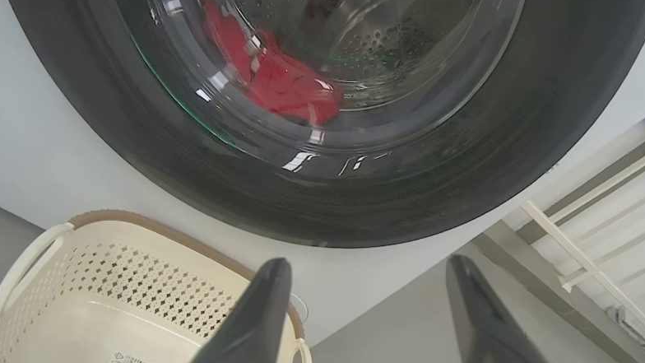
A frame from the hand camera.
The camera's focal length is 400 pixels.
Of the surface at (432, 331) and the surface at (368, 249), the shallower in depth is the surface at (368, 249).
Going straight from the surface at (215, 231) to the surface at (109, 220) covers 0.116 metres.
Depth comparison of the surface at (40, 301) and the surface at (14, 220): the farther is the surface at (14, 220).
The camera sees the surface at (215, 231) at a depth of 0.512 metres.
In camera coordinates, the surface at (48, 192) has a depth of 0.502 metres.
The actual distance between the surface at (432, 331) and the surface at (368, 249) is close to 0.605 metres.
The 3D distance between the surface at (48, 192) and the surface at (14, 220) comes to 0.099 metres.
